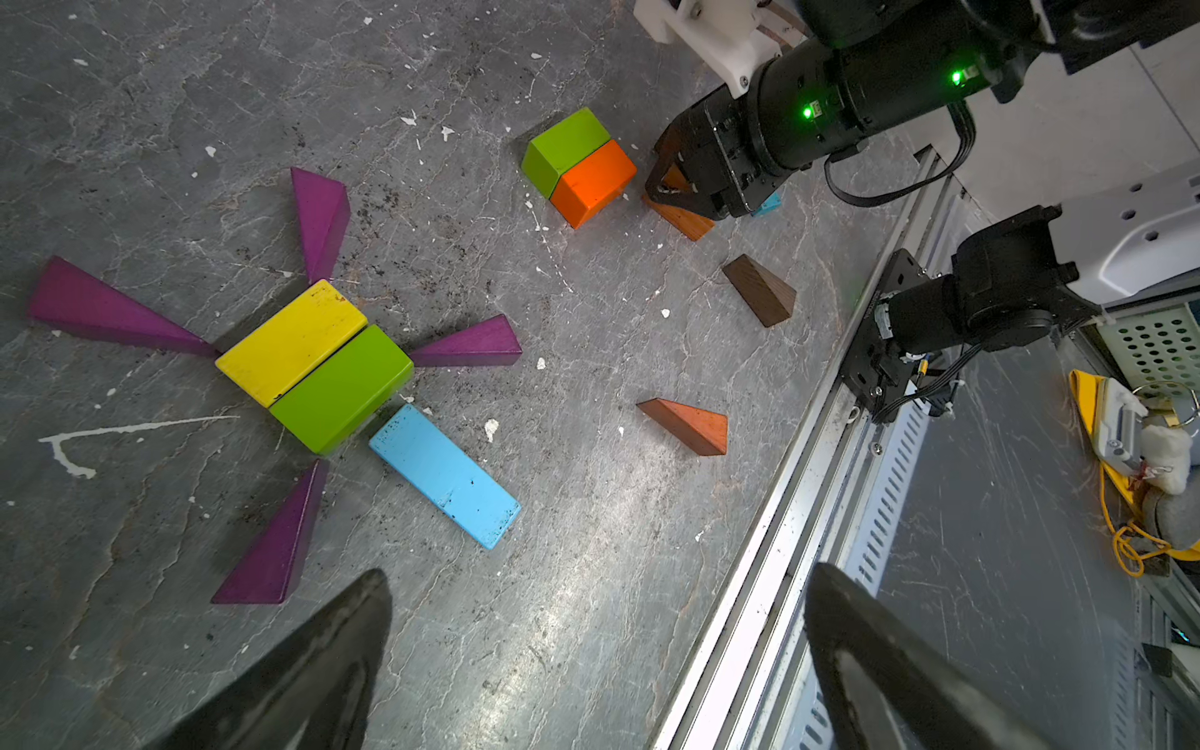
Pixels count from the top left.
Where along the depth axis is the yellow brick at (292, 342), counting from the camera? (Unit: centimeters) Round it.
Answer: About 20 cm from the camera.
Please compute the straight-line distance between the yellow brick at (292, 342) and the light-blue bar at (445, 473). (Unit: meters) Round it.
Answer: Best guess: 0.10 m.
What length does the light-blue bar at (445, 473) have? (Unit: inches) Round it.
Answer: Around 3 in, longest side.
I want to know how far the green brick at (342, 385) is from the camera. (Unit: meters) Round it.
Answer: Around 0.21 m.
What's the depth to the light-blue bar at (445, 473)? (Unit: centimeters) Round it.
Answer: Close to 23 cm.
